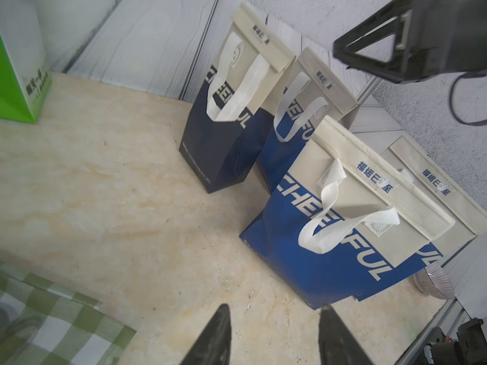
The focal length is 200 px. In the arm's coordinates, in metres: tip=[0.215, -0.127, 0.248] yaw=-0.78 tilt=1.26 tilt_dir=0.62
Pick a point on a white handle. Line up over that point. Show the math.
White handle: pixel (320, 244)
Where the gripper would land: (177, 363)
Offset right in the image: about 0.118 m
Offset up in the image: about 0.107 m
Image right, in the arm's axes = (cos(yaw), sin(yaw)) = (cos(-0.78), sin(-0.78)) = (0.711, -0.703)
Image up, in the arm's axes = (-sin(yaw), cos(yaw)) = (0.703, 0.711)
Move = offset right * image right + offset up * image up = 0.118 * (0.711, -0.703) + 0.107 * (0.703, 0.711) = (0.159, -0.007) m
Goal = tip + move = (0.215, -0.127) + (0.159, -0.007) = (0.374, -0.134) m
Distance to move = sqrt(0.159^2 + (-0.007)^2) = 0.159 m
Lined up to begin with (within 0.02 m)? 0.159 >= 0.02, so no
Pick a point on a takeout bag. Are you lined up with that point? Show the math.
Takeout bag: pixel (314, 95)
Where the gripper would land: (177, 363)
Offset right in the image: about 0.111 m
Offset up in the image: about 0.381 m
Image right, in the arm's axes = (cos(yaw), sin(yaw)) = (cos(-0.78), sin(-0.78)) = (0.711, -0.703)
Image up, in the arm's axes = (-sin(yaw), cos(yaw)) = (0.703, 0.711)
Move = offset right * image right + offset up * image up = 0.111 * (0.711, -0.703) + 0.381 * (0.703, 0.711) = (0.347, 0.193) m
Goal = tip + move = (0.215, -0.127) + (0.347, 0.193) = (0.562, 0.066) m
Distance to move = sqrt(0.347^2 + 0.193^2) = 0.397 m
Lined up (within 0.02 m)? 0.397 >= 0.02, so no
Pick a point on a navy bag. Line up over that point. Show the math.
Navy bag: pixel (229, 124)
Where the gripper would land: (177, 363)
Offset right in the image: about -0.026 m, after correcting for the viewing angle (in raw pixels, the point is right of the landing spot)
Offset up in the image: about 0.261 m
Image right, in the arm's axes = (cos(yaw), sin(yaw)) = (cos(-0.78), sin(-0.78)) = (0.711, -0.703)
Image up, in the arm's axes = (-sin(yaw), cos(yaw)) = (0.703, 0.711)
Move = offset right * image right + offset up * image up = -0.026 * (0.711, -0.703) + 0.261 * (0.703, 0.711) = (0.165, 0.204) m
Goal = tip + move = (0.215, -0.127) + (0.165, 0.204) = (0.380, 0.077) m
Distance to move = sqrt(0.165^2 + 0.204^2) = 0.262 m
Lined up to begin with (within 0.02 m)? 0.262 >= 0.02, so no
